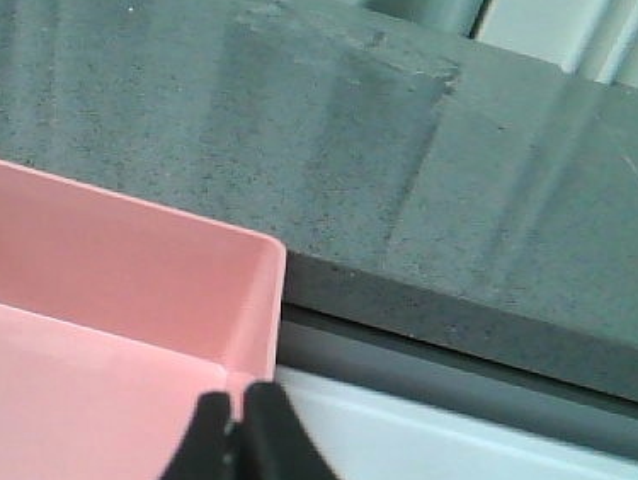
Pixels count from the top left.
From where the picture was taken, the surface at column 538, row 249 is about 636 millimeters away.
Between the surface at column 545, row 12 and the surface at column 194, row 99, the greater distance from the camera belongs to the surface at column 545, row 12.
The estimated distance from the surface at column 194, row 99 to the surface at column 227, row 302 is 220 millimeters.
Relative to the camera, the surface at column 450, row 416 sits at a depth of 592 millimeters.
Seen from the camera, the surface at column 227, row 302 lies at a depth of 526 millimeters.
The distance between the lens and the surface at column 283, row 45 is 867 millimeters.
